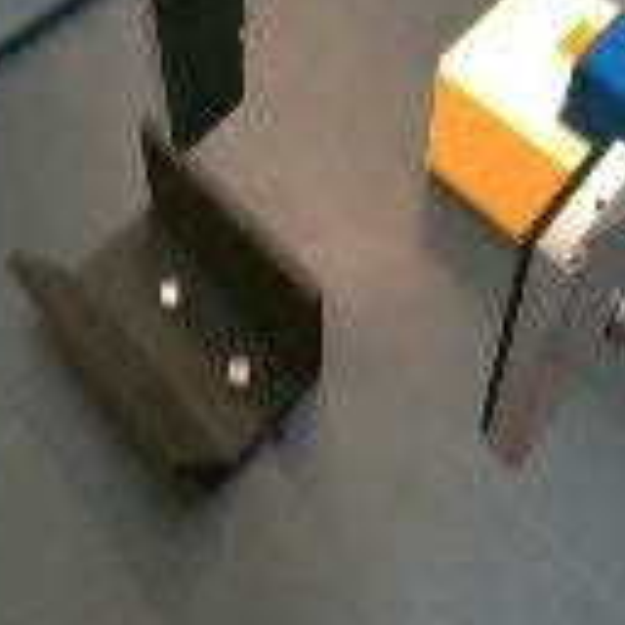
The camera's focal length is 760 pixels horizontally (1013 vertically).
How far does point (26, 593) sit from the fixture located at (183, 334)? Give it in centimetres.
11.4 centimetres
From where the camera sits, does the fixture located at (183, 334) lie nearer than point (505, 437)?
No
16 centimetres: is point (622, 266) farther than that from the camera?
No
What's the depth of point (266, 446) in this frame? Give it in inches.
13.6 inches
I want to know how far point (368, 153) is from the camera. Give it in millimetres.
437 millimetres
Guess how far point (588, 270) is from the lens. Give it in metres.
0.118 metres
